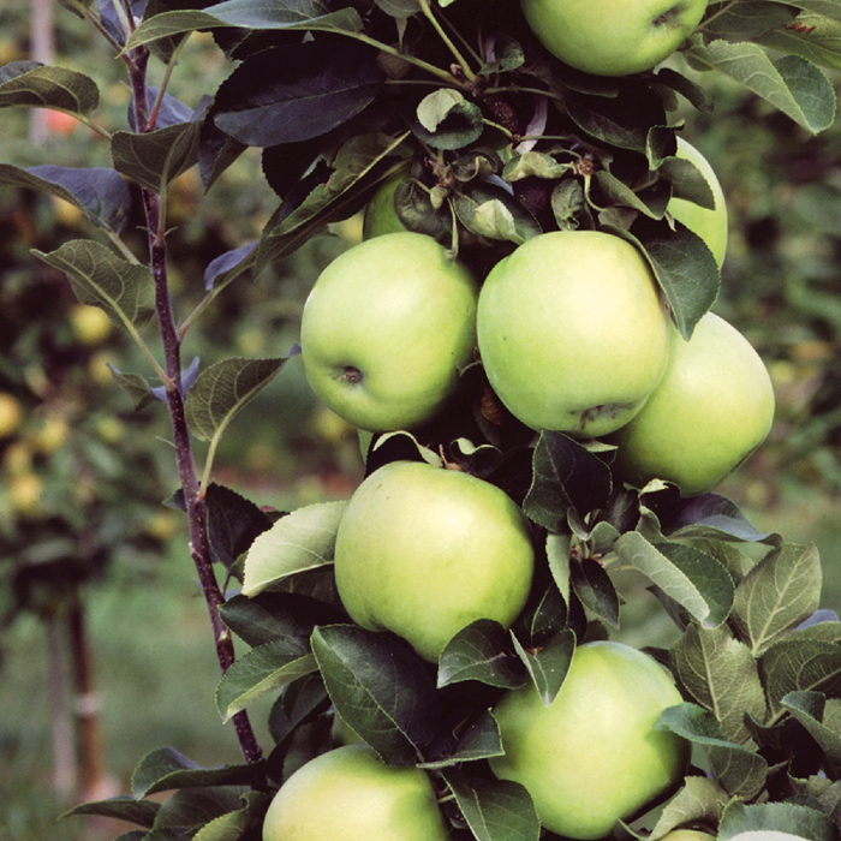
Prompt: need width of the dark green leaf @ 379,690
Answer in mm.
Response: 36

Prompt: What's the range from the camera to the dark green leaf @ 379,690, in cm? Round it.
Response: 55

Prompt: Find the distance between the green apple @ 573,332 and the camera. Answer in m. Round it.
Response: 0.53

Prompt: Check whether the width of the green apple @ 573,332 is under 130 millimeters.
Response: Yes

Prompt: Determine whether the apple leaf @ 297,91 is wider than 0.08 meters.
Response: No

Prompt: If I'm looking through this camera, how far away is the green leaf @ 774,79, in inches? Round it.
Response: 22

